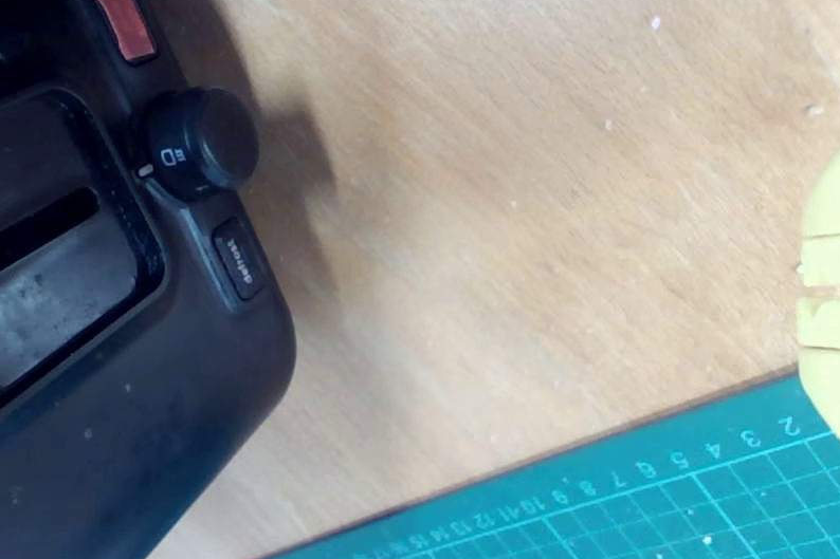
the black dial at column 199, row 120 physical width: 3.8 centimetres
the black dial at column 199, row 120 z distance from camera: 25.4 centimetres
